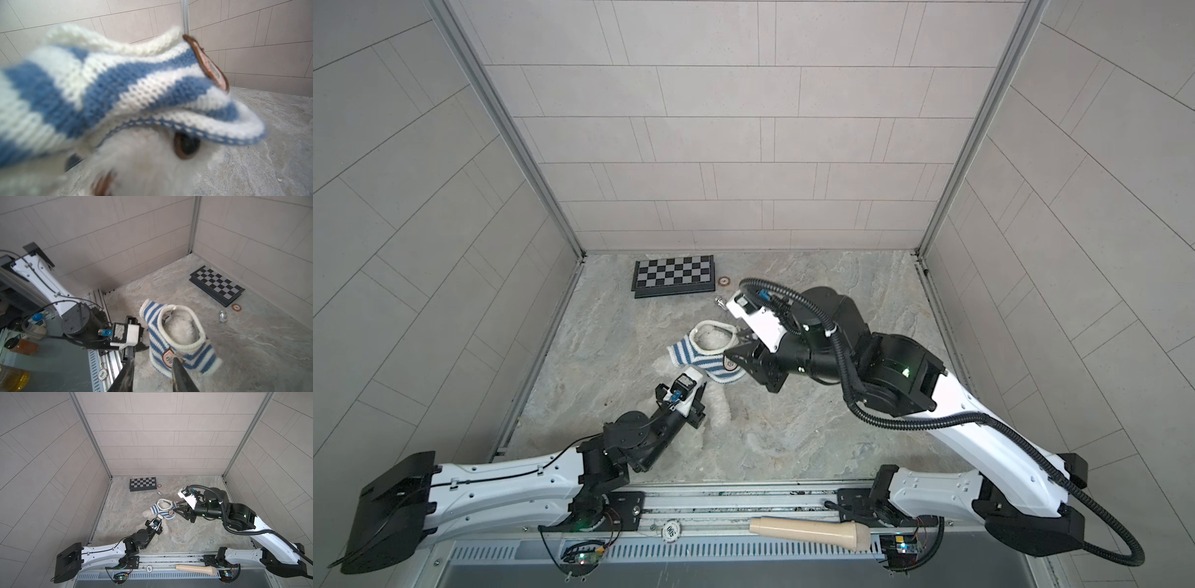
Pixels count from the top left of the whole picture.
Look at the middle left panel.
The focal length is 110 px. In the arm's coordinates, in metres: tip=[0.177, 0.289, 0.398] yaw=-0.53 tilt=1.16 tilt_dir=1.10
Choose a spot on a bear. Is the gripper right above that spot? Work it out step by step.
Bear: pixel (179, 330)
Where the gripper would land: (164, 389)
Gap right in the picture ≈ 0.045 m
Gap up in the picture ≈ 0.074 m
Picture right, in the arm's axes = (cos(yaw), sin(yaw)) = (cos(-0.53), sin(-0.53)) = (0.863, -0.506)
Picture up, in the arm's axes = (-sin(yaw), cos(yaw)) = (0.506, 0.863)
Move = gap right × picture right + gap up × picture up = 0.045 × (0.863, -0.506) + 0.074 × (0.506, 0.863) = (0.076, 0.041) m
New position = tip + move = (0.177, 0.289) + (0.076, 0.041) = (0.253, 0.330) m
Distance to move = √(0.076² + 0.041²) = 0.086 m
Lined up (within 0.02 m)? 0.086 ≥ 0.02, so no
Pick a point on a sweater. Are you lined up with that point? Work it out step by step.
Sweater: pixel (155, 337)
Where the gripper would land: (164, 389)
Gap right in the picture ≈ -0.002 m
Gap up in the picture ≈ 0.063 m
Picture right, in the arm's axes = (cos(yaw), sin(yaw)) = (cos(-0.53), sin(-0.53)) = (0.863, -0.506)
Picture up, in the arm's axes = (-sin(yaw), cos(yaw)) = (0.506, 0.863)
Move = gap right × picture right + gap up × picture up = -0.002 × (0.863, -0.506) + 0.063 × (0.506, 0.863) = (0.030, 0.055) m
New position = tip + move = (0.177, 0.289) + (0.030, 0.055) = (0.207, 0.344) m
Distance to move = √(0.030² + 0.055²) = 0.063 m
Lined up (within 0.02 m)? 0.063 ≥ 0.02, so no
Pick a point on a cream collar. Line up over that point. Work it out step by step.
Cream collar: pixel (199, 330)
Where the gripper would land: (164, 389)
Gap right in the picture ≈ 0.083 m
Gap up in the picture ≈ 0.070 m
Picture right, in the arm's axes = (cos(yaw), sin(yaw)) = (cos(-0.53), sin(-0.53)) = (0.863, -0.506)
Picture up, in the arm's axes = (-sin(yaw), cos(yaw)) = (0.506, 0.863)
Move = gap right × picture right + gap up × picture up = 0.083 × (0.863, -0.506) + 0.070 × (0.506, 0.863) = (0.107, 0.018) m
New position = tip + move = (0.177, 0.289) + (0.107, 0.018) = (0.284, 0.307) m
Distance to move = √(0.107² + 0.018²) = 0.109 m
Lined up already (within 0.02 m)? 0.109 ≥ 0.02, so no
